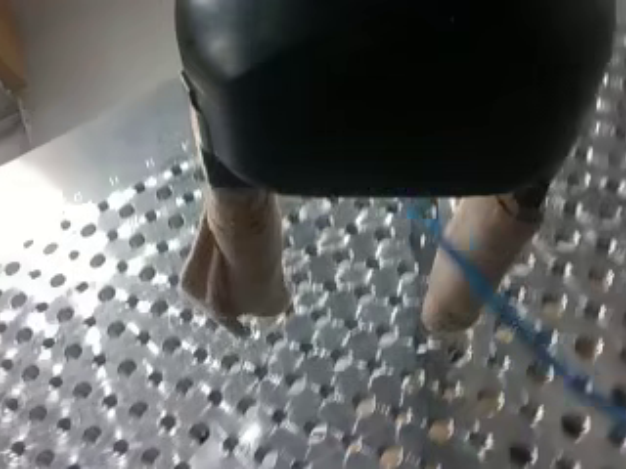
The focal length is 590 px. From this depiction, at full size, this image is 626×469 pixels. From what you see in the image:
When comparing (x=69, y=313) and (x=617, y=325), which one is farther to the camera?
(x=69, y=313)

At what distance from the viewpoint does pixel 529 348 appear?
214mm

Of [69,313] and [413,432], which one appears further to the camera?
[69,313]

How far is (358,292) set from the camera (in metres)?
0.242

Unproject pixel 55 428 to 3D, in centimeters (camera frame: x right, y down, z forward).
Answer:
(-10.3, 7.8, 24.0)

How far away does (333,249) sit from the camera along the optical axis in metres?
0.256

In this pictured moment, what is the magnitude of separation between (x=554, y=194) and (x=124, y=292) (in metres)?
0.191

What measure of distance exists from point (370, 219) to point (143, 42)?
4.526 feet

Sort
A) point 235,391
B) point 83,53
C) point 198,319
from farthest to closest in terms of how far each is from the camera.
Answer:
point 83,53
point 198,319
point 235,391

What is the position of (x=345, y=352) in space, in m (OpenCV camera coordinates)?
(0.013, 0.046, 0.229)

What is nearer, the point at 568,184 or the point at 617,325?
the point at 617,325

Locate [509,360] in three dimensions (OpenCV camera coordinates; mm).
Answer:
(71, 46, 213)

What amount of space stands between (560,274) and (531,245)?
1.7cm

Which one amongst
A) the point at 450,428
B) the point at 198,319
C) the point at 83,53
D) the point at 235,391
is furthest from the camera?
the point at 83,53

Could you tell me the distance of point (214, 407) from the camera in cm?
23.0

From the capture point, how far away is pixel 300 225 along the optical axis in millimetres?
266

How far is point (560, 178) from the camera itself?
24.8 centimetres

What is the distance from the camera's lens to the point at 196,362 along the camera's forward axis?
24.2cm

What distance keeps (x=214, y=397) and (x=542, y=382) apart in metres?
0.123

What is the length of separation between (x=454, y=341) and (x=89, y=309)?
0.160m

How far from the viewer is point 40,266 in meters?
0.286

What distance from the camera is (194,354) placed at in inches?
9.61

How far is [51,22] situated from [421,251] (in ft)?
5.361
